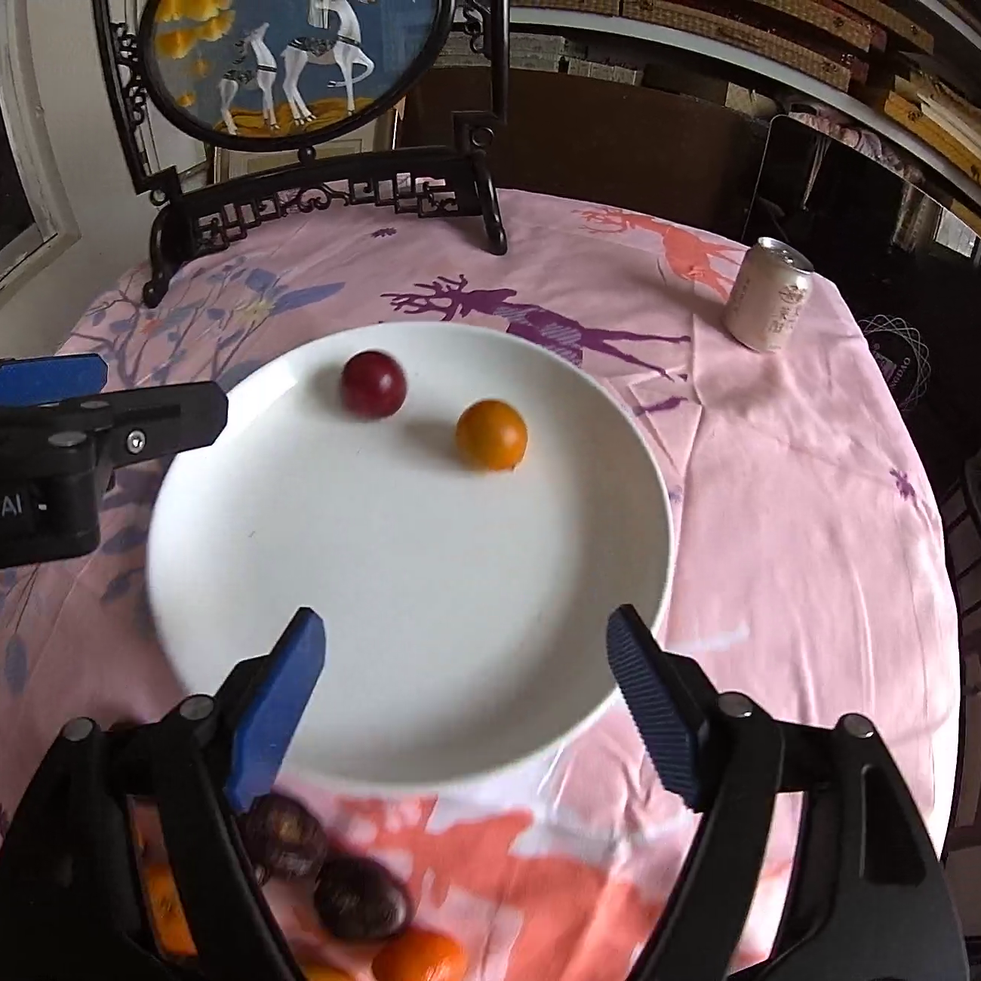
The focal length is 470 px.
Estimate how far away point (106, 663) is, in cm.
18.5
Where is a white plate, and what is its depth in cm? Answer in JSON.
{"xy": [465, 594], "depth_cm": 21.2}
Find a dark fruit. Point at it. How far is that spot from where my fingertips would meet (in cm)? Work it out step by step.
Where the fingertips would meet: at (473, 621), depth: about 12.9 cm
Dark fruit: at (372, 376), depth: about 24.5 cm
Forward = object depth - fingertip depth = 24.5 - 12.9 = 11.6 cm
Right of the fingertips: about -5.4 cm
Down from the fingertips: about -10.0 cm
Total distance = sqrt(forward^2 + right^2 + down^2) = sqrt(11.6^2 + (-5.4)^2 + (-10.0)^2) = 16.2 cm
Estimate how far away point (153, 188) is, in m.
0.335
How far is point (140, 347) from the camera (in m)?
0.342
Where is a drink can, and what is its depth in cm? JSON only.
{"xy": [770, 290], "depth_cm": 28.4}
